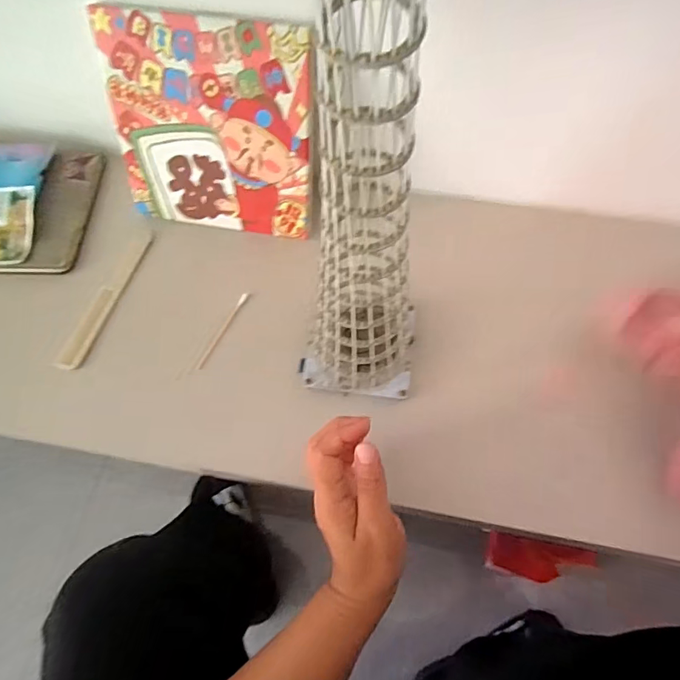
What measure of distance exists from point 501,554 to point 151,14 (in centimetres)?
73.1

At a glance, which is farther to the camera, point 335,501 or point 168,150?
point 168,150

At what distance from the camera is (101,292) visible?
19.01 inches

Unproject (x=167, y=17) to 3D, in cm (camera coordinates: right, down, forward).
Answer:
(-14.4, -26.9, 39.2)

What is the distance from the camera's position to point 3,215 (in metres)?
0.497

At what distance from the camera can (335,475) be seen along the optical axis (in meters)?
0.328

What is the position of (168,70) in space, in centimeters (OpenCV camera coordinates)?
(-15.2, -24.0, 41.7)

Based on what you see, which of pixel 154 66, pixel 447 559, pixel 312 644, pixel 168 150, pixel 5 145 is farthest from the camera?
pixel 447 559

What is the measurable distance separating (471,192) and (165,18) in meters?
0.341

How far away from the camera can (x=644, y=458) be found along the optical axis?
0.479m

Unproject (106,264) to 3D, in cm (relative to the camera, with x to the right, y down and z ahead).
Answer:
(-24.7, -8.0, 49.7)

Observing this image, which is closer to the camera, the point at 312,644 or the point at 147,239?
the point at 312,644

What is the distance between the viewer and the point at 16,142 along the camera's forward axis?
1.689ft

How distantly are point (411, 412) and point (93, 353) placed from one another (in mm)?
341

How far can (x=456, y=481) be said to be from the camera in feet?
1.730

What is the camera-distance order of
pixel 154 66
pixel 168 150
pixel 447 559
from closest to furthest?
pixel 154 66 < pixel 168 150 < pixel 447 559

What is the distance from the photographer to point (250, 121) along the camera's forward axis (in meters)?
0.434

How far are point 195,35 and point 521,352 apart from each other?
1.463 feet

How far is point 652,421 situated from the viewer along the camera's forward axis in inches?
18.77

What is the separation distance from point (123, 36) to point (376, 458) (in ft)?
1.353

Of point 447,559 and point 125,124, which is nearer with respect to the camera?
point 125,124

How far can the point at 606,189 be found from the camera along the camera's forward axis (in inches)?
19.79

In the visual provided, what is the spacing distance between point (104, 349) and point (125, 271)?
0.085 m
